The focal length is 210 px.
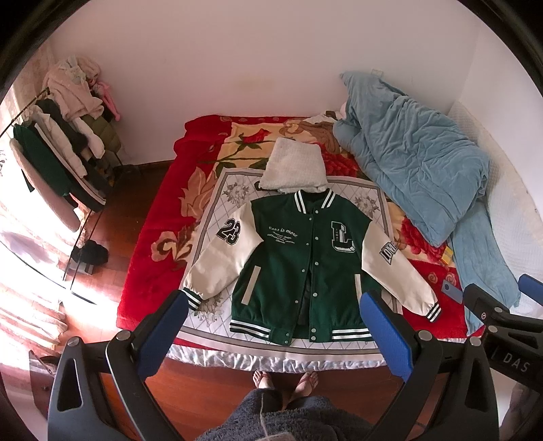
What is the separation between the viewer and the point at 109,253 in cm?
129.8

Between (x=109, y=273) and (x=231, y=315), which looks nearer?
(x=231, y=315)

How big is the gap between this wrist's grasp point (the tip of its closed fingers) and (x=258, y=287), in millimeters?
562

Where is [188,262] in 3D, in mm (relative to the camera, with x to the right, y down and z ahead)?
(-318, 125, 758)

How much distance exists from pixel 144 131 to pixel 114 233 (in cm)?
91.1

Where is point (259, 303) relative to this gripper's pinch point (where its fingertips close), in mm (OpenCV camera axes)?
(-37, 199, 501)

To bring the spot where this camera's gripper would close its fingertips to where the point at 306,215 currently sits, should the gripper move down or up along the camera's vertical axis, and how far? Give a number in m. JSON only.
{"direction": "up", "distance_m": 0.094}

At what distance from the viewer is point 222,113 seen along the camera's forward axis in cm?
131.0

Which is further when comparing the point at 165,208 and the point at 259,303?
the point at 165,208

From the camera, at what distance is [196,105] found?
123.6 centimetres

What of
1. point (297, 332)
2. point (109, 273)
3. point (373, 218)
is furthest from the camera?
point (109, 273)

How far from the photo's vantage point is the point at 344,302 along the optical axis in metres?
0.618

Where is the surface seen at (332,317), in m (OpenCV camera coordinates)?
(0.191, 0.272, 0.586)

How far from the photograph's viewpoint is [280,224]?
2.677 feet

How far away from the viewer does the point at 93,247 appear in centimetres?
113.5

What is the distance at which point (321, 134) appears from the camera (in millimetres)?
1126

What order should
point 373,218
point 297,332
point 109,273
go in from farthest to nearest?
point 109,273 > point 373,218 > point 297,332

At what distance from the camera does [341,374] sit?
2.788ft

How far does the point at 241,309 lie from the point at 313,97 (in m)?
1.285

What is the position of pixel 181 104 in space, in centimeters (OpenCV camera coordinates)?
(-65.2, -91.8, 122.0)

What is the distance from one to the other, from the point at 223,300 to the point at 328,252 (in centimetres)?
40.9

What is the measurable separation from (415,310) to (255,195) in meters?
0.820

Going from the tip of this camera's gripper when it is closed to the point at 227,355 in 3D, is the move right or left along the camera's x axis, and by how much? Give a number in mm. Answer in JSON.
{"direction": "left", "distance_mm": 141}

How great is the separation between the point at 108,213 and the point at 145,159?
639 mm

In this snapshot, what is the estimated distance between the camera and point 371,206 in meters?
0.861

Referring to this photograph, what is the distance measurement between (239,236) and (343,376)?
35.47 inches

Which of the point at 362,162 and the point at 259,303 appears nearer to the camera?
the point at 259,303
